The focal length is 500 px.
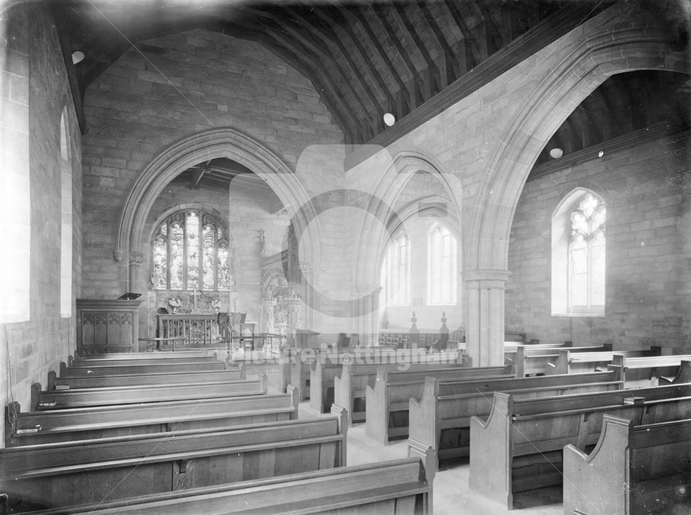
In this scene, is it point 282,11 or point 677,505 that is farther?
point 282,11

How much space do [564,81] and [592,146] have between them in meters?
3.60

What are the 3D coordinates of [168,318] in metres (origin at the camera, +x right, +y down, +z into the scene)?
(-4.72, 1.62, 13.24)

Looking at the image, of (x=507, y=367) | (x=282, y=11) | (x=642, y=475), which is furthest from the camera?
(x=282, y=11)

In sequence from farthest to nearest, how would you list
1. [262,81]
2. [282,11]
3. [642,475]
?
[262,81]
[282,11]
[642,475]

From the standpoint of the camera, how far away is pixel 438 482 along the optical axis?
3.98 metres

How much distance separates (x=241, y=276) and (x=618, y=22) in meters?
13.1

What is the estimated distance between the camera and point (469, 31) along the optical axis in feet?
24.2

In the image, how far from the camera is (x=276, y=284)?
16484 millimetres

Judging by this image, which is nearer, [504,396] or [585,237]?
[504,396]

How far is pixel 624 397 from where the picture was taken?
13.1ft

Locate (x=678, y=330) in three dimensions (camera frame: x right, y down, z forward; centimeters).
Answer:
(523, 114, 782)

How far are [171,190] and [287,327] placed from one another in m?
5.57

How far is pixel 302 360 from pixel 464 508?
448cm

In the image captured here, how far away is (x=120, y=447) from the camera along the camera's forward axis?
2553 millimetres

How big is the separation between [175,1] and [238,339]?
810 cm

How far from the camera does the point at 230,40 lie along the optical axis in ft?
35.1

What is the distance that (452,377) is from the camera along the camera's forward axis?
547 cm

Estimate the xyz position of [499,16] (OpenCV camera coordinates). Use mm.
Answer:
(2120, -3316, 6863)

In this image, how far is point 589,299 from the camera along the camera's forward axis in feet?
32.0

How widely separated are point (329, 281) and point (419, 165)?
3.61 m

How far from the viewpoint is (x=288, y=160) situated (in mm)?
11227

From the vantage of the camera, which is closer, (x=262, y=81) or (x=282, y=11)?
(x=282, y=11)
